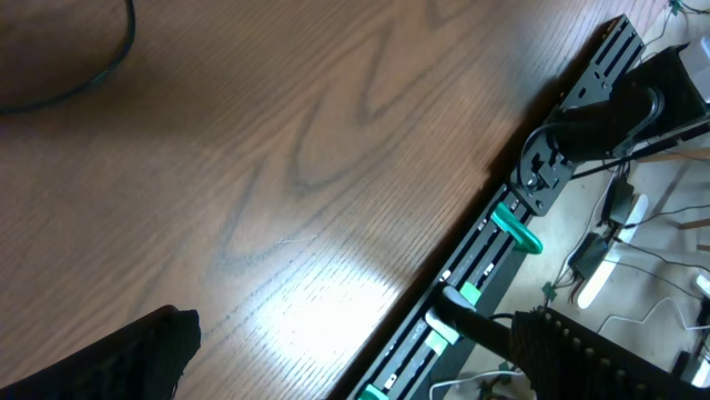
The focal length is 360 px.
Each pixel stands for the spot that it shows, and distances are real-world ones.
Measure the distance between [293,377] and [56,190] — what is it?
0.835ft

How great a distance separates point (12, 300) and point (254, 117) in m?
0.23

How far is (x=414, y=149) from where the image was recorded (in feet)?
1.26

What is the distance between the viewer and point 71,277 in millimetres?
279

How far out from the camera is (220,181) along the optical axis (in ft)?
1.04

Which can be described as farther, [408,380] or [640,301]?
[640,301]

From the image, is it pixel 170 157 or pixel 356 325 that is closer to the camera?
pixel 170 157

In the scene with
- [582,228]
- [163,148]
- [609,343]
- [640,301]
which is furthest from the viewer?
[640,301]

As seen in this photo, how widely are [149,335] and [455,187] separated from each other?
361mm

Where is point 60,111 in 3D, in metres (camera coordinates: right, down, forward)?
(-0.230, -0.069, 0.276)

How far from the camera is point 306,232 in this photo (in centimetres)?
34.5

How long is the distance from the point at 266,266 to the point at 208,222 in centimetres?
6.5

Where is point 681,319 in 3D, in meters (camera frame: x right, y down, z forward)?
(1.686, 0.618, 1.857)

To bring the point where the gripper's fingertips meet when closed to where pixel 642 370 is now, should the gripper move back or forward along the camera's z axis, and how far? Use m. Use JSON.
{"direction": "back", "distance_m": 0.032}

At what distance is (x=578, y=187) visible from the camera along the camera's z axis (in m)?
1.60

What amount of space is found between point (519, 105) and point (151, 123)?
39.7 centimetres

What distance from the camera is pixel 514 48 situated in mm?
433

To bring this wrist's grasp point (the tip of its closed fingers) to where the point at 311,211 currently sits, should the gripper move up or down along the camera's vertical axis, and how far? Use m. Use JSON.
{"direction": "up", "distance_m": 0.023}

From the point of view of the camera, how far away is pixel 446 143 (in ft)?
1.31

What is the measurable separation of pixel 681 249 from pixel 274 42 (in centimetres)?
235.9

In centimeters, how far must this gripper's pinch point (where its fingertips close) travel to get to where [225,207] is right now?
25.4

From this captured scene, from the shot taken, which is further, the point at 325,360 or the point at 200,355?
the point at 325,360

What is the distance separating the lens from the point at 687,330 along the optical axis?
187.2 centimetres

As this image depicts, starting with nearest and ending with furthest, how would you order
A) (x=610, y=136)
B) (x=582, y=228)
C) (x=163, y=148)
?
(x=163, y=148) < (x=610, y=136) < (x=582, y=228)

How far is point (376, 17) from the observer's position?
0.37 metres

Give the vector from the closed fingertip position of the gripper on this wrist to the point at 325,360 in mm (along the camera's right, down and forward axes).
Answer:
(-31, 123, 257)

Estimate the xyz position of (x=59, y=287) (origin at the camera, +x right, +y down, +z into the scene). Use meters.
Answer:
(-0.232, 0.067, 0.276)
